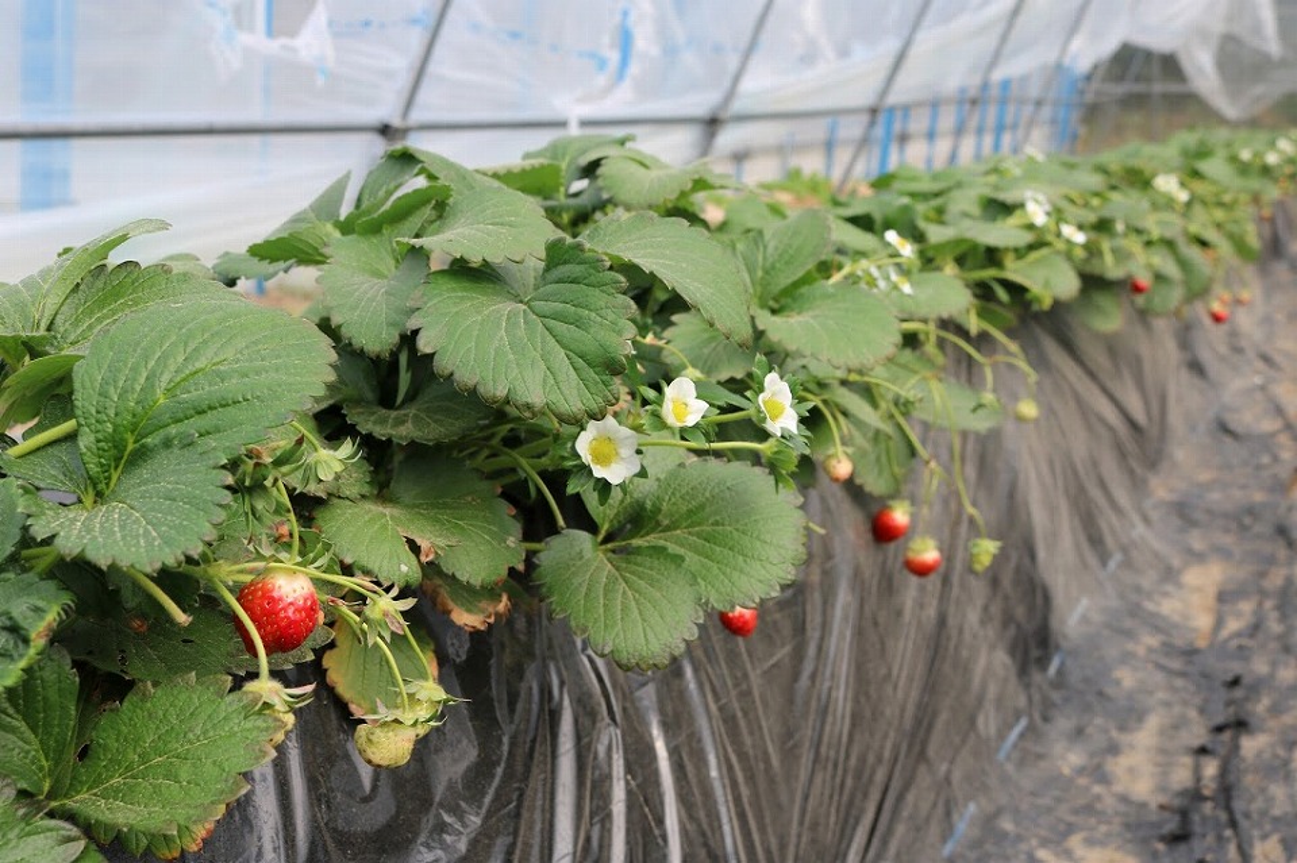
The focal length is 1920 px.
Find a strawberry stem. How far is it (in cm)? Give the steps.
Position in the image: (535, 482)
Endpoints: (495, 446), (566, 528)
Span in pixels = √((566 − 495)² + (528 − 446)²) = 108 px
Physical span ≈ 5.1 cm
Depth = focal length × physical span / span in pixels = 1920 × 5.1 / 108 = 90.7 cm
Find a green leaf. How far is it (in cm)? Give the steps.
Position in the image: (177, 423)
Endpoints: (66, 553), (272, 312)
Span in pixels = √((272 − 66)² + (553 − 312)²) = 317 px
Physical span ≈ 11.7 cm
Depth = focal length × physical span / span in pixels = 1920 × 11.7 / 317 = 70.9 cm
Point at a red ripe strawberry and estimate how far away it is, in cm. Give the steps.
Position in the image: (280, 611)
Endpoints: (249, 652), (304, 576)
Span in pixels = √((304 − 249)² + (652 − 576)²) = 94 px
Physical span ≈ 3.5 cm
Depth = focal length × physical span / span in pixels = 1920 × 3.5 / 94 = 71.5 cm
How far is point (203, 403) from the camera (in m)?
0.72
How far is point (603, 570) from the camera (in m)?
0.86
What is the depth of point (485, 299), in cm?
85.1
